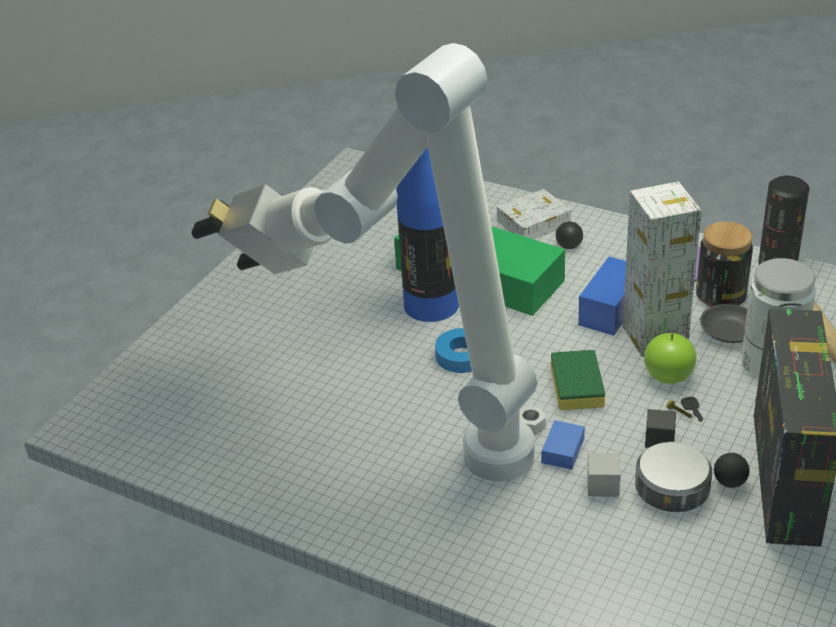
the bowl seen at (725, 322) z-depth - 1.73 m
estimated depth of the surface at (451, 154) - 1.30 m
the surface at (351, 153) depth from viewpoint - 2.13 m
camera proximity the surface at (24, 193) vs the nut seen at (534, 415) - the nut seen at (534, 415)
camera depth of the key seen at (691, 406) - 1.61 m
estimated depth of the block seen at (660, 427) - 1.54 m
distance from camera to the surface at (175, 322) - 1.80 m
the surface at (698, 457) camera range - 1.49 m
